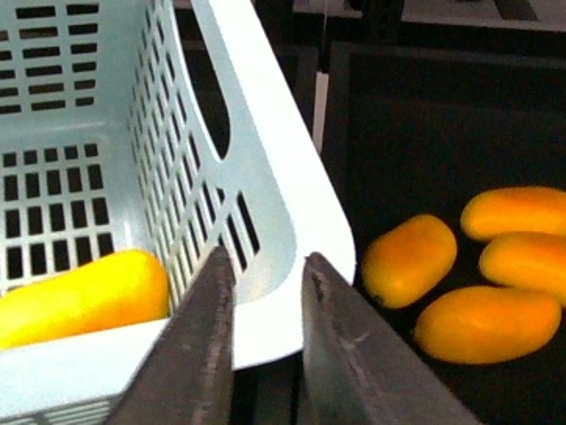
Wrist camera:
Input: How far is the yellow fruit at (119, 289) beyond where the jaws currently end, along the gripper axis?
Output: 15.5 cm.
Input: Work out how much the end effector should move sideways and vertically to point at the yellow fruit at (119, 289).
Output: Left by 5.7 cm / down by 15.5 cm.
